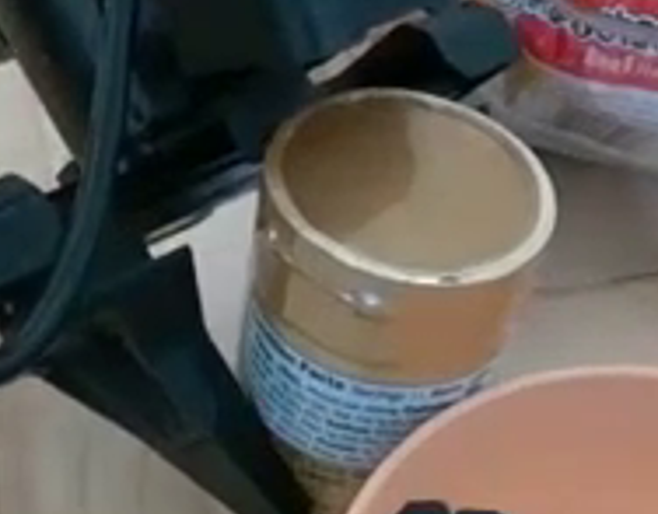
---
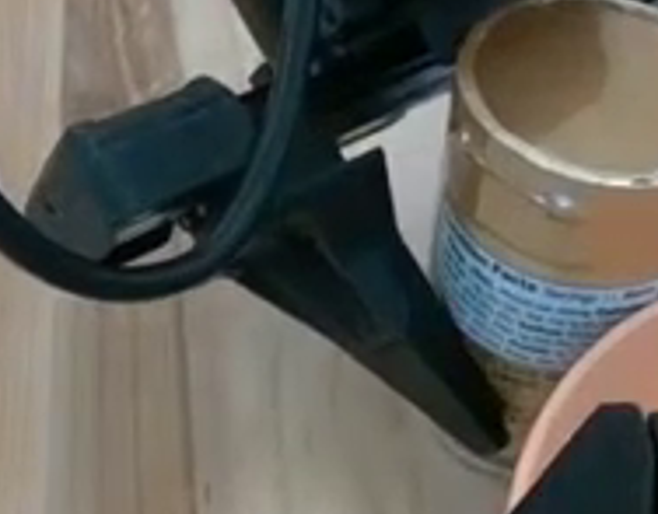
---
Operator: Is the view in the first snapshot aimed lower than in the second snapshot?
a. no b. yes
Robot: a
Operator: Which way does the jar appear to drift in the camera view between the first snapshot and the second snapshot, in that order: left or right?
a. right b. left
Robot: a
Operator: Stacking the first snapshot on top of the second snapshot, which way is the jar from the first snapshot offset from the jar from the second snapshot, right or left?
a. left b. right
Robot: a
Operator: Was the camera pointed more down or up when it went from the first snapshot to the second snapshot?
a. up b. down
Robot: b
